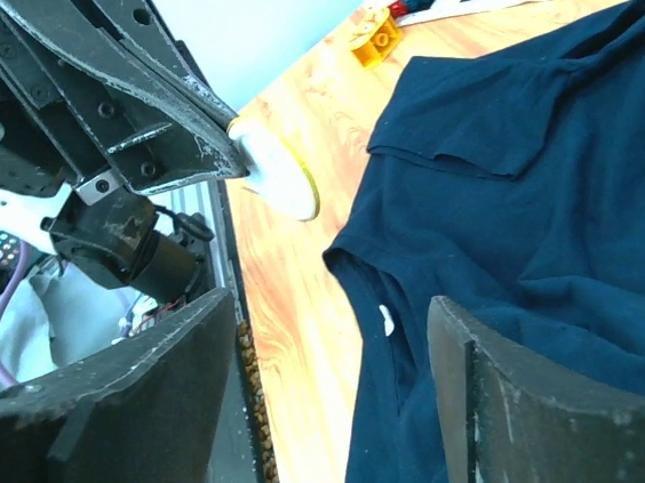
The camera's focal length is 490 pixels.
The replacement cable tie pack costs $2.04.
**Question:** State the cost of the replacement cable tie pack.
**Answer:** The replacement cable tie pack costs $2.04.

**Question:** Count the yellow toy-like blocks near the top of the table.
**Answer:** There is one yellow block.

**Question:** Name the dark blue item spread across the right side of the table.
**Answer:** It is a piece of dark blue fabric, possibly a garment.

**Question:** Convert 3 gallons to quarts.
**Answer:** 12 quarts

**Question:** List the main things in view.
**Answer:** In view are a dark blue cloth, a yellow block, a wood-grain table, black robot parts, a white rounded piece with a yellow edge, and dark gripper fingers.

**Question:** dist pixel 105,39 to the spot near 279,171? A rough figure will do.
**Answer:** 4 inches

